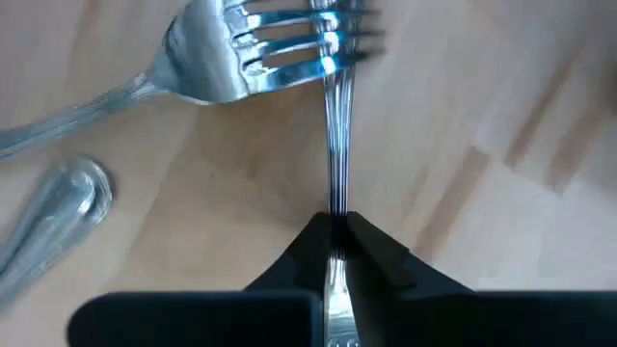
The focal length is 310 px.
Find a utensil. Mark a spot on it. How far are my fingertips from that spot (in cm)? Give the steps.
Where the fingertips would meet: pixel (339, 227), depth: about 10.9 cm
Utensil: pixel (69, 205), depth: about 10.8 cm
Ahead = object depth - fingertip depth = 10.8 - 10.9 = -0.1 cm
Right of the fingertips: about -9.4 cm
Down from the fingertips: about -0.8 cm
Distance = sqrt(ahead^2 + right^2 + down^2) = sqrt((-0.1)^2 + (-9.4)^2 + (-0.8)^2) = 9.4 cm
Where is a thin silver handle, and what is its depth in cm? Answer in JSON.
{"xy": [22, 138], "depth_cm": 10.4}
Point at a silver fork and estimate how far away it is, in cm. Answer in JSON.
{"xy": [208, 70], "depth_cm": 9.5}
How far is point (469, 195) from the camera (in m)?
0.121
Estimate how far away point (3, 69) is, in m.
0.101
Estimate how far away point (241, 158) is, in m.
0.111
